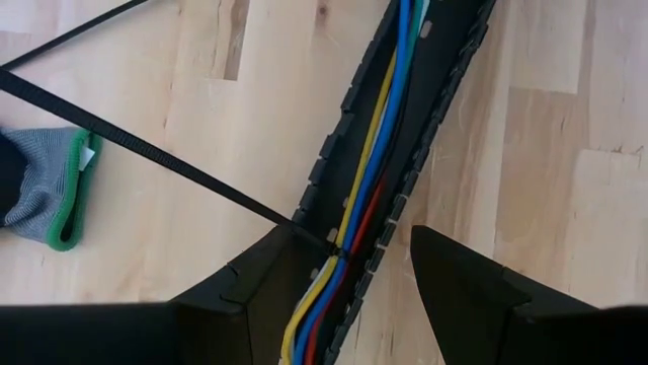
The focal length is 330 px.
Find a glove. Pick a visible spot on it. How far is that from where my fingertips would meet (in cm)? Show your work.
Where the fingertips would meet: pixel (357, 243), depth ≈ 11.0 cm
Glove: pixel (44, 218), depth ≈ 20.2 cm
Forward = object depth - fingertip depth = 20.2 - 11.0 = 9.2 cm
Right of the fingertips ≈ -18.6 cm
Down from the fingertips ≈ 0.1 cm
Distance = sqrt(forward^2 + right^2 + down^2) = sqrt(9.2^2 + (-18.6)^2 + 0.1^2) = 20.8 cm
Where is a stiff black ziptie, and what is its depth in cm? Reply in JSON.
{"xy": [21, 62], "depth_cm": 22.6}
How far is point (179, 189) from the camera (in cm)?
21.5
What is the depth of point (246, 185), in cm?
21.4
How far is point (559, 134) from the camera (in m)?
0.21
